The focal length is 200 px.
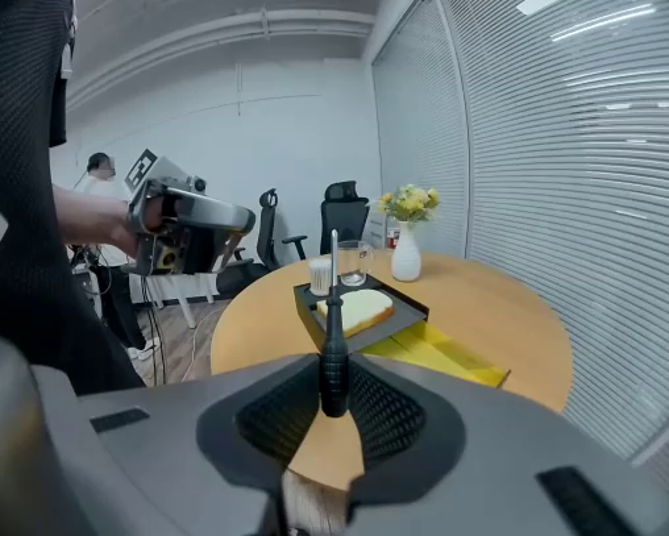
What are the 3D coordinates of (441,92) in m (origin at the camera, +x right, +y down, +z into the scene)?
(0.587, -0.956, 0.776)

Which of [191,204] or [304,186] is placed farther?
[304,186]

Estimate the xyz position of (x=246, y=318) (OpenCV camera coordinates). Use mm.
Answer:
(-241, 139, 517)

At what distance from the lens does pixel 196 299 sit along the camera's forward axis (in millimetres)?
2104

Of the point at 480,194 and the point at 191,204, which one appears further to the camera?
the point at 480,194

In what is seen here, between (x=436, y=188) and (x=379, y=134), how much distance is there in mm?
1005

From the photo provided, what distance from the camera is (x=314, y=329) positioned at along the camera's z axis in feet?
1.28

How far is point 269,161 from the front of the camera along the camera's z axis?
1.78 metres

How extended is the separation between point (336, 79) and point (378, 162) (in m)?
1.04

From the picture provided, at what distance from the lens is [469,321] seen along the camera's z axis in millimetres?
419

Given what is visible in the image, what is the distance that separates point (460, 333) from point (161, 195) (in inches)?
22.24

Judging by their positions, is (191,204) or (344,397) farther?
(191,204)

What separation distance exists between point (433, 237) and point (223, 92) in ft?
8.05

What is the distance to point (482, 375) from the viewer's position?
0.26 meters

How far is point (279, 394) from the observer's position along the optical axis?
6.9 centimetres

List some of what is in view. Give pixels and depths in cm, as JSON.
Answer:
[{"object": "slim screwdriver", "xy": [332, 345], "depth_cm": 11.7}]

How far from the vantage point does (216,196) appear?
180.3 centimetres

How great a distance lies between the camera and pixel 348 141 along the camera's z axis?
1.81 metres
